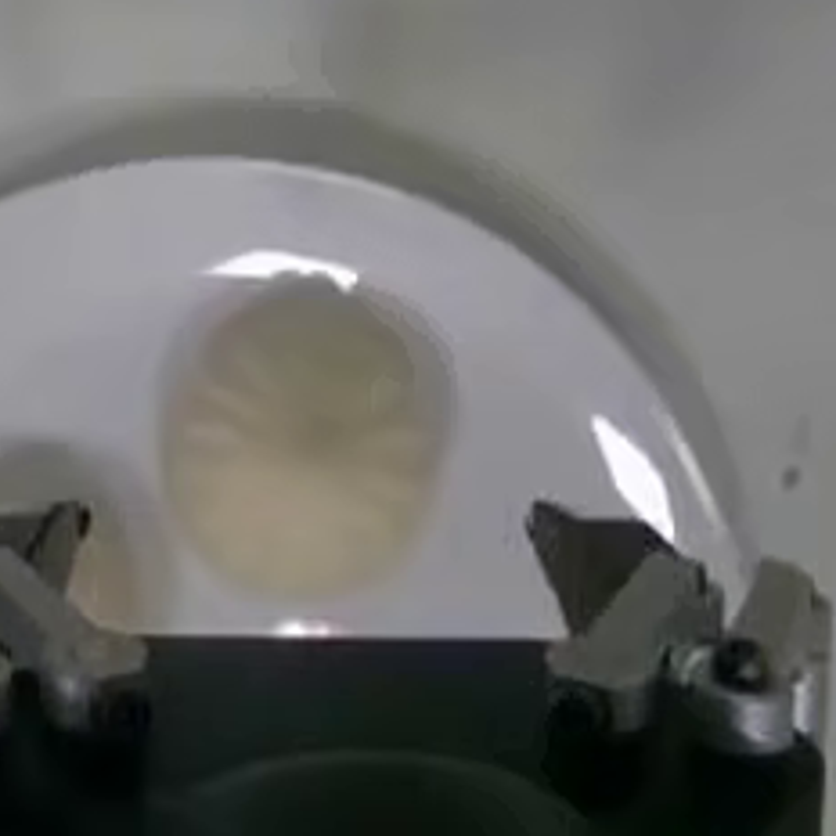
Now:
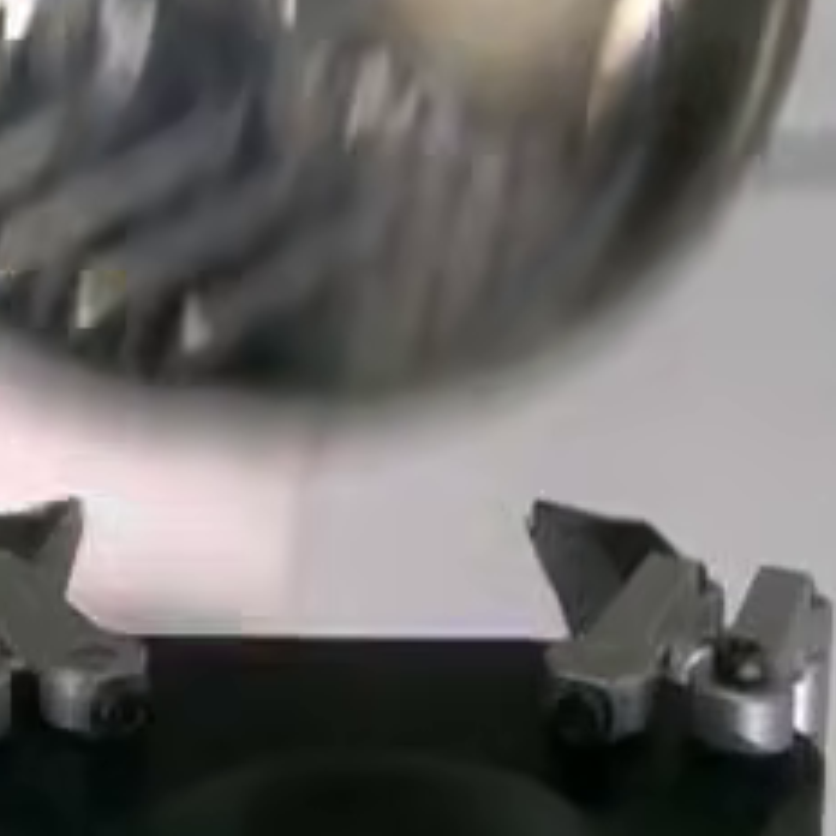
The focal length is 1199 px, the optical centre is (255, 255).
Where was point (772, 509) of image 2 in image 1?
out of view
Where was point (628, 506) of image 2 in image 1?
out of view
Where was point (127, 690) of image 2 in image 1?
on the gripper
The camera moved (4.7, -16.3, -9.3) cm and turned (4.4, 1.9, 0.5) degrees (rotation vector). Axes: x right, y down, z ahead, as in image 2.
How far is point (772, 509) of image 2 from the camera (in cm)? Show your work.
Match in image 1: out of view, so can't triangulate
Depth by eye ≈ 51.6 cm
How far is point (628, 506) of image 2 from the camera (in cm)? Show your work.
Match in image 1: out of view, so can't triangulate
Depth by eye ≈ 50.5 cm
